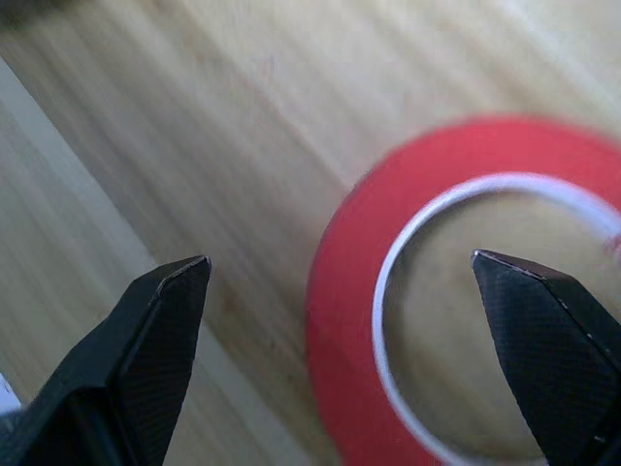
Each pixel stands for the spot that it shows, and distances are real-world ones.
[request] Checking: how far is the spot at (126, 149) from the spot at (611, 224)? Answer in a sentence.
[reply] The estimated distance from the spot at (611, 224) to the spot at (126, 149) is 15.7 cm.
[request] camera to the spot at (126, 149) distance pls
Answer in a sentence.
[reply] The spot at (126, 149) is at a depth of 12.8 cm.
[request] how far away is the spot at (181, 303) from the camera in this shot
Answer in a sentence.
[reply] In this image, the depth of the spot at (181, 303) is roughly 8.2 cm.
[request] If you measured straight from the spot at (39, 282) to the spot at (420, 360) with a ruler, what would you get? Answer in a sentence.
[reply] The 3D distance between the spot at (39, 282) and the spot at (420, 360) comes to 12.1 cm.
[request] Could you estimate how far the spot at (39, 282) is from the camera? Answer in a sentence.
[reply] The spot at (39, 282) appears at a camera distance of 12.0 cm.
